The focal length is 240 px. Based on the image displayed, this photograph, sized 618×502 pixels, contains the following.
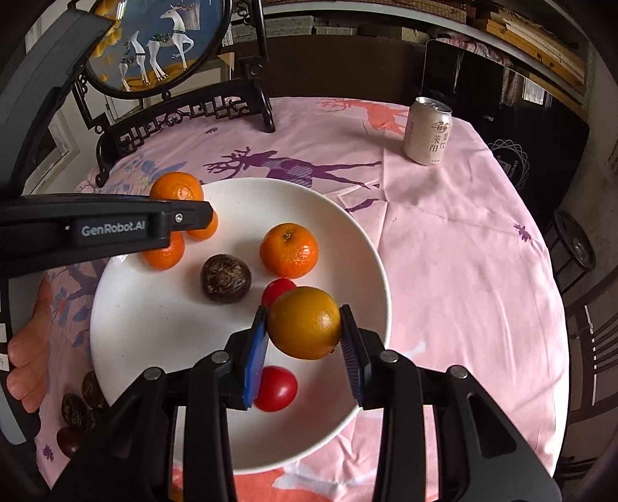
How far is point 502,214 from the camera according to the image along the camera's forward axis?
0.222m

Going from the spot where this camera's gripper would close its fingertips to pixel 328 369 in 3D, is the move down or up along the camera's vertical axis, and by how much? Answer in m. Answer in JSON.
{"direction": "down", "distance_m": 0.043}

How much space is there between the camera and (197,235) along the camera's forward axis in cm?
20.7

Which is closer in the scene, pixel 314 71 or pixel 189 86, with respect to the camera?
pixel 314 71

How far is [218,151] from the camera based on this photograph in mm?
332

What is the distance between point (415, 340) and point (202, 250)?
204mm

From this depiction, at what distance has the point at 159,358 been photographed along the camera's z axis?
0.154 meters

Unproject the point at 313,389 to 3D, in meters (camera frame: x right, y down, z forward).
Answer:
(0.005, 0.091, 0.140)

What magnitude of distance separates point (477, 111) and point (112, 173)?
8.657 ft

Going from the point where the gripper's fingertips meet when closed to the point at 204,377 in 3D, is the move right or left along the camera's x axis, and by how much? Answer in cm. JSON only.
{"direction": "left", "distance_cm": 3.4}

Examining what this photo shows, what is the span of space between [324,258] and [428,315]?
100 millimetres

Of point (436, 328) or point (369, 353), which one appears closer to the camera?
point (369, 353)

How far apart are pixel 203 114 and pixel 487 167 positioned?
52.0 cm

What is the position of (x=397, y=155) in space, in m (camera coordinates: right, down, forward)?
(0.131, -0.138, 0.304)

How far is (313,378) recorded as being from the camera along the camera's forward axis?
146mm

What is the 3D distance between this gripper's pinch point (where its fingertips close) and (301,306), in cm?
2.8

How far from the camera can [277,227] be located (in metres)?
0.184

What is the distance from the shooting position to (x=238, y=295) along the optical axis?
176 millimetres

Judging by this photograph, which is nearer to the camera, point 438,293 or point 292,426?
point 292,426

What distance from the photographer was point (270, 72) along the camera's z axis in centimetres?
82.2

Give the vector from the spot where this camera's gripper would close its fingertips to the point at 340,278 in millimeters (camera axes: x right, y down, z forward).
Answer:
(25, -16, 54)

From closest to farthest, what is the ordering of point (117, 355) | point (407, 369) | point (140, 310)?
point (407, 369)
point (117, 355)
point (140, 310)

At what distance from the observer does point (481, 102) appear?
146.5 centimetres

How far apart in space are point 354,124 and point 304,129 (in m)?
0.089

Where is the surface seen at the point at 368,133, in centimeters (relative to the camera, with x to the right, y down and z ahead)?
(10.3, -19.5, 34.7)

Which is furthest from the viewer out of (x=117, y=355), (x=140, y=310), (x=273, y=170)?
(x=273, y=170)

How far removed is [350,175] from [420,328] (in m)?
0.190
